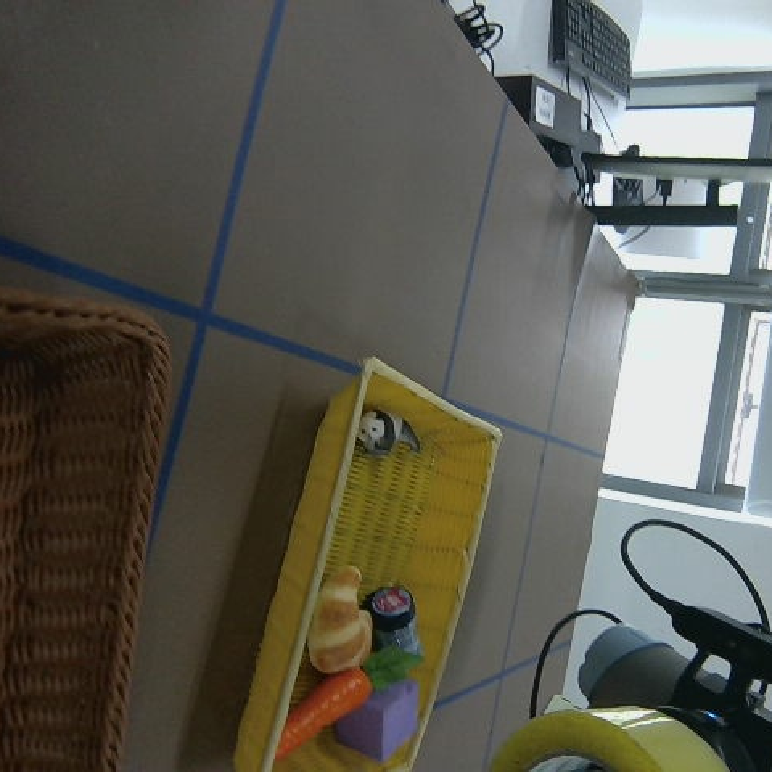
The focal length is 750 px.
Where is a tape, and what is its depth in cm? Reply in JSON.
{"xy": [618, 739], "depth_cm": 29.2}
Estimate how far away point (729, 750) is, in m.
0.442
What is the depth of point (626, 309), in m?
1.556
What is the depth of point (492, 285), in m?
0.970
